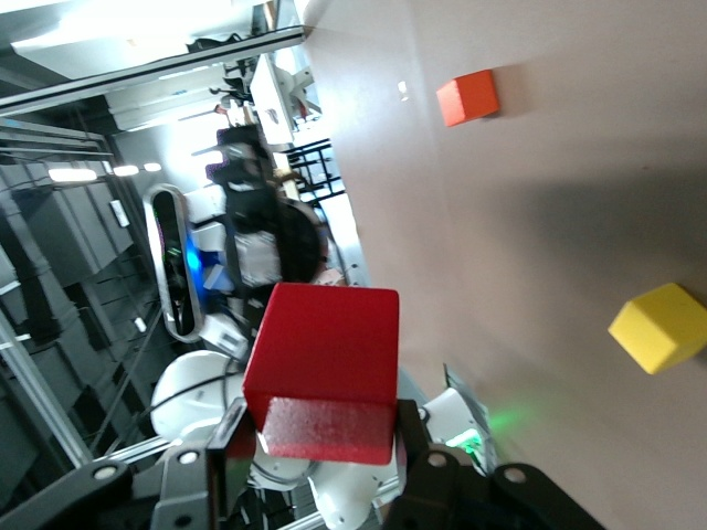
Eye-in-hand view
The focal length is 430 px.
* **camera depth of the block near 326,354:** 5.7 inches.
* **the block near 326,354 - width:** 2.0 inches.
